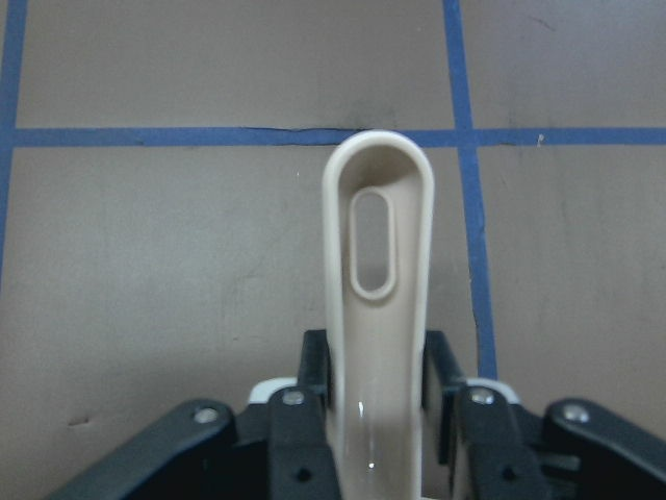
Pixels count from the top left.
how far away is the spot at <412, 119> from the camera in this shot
I'd say 26.6 cm.
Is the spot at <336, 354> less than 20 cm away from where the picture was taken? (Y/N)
Y
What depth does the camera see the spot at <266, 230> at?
24.8 cm from the camera.
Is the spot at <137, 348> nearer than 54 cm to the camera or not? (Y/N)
Y
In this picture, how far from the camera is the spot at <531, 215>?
Roughly 25.6 cm from the viewpoint.
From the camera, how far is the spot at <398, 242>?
About 15.3 cm.
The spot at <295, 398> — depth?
I'd estimate 10.7 cm.
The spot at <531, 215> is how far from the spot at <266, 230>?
Straight line: 14.0 cm.
